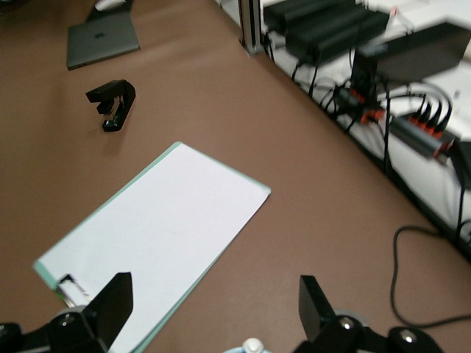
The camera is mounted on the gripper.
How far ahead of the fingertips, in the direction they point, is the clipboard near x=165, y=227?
10 inches
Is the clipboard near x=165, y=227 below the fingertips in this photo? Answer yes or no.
no
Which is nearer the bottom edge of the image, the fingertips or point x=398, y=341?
point x=398, y=341
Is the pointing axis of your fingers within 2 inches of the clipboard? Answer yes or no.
no
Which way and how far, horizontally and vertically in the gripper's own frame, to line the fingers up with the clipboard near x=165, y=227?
left by 4 inches / down by 2 inches
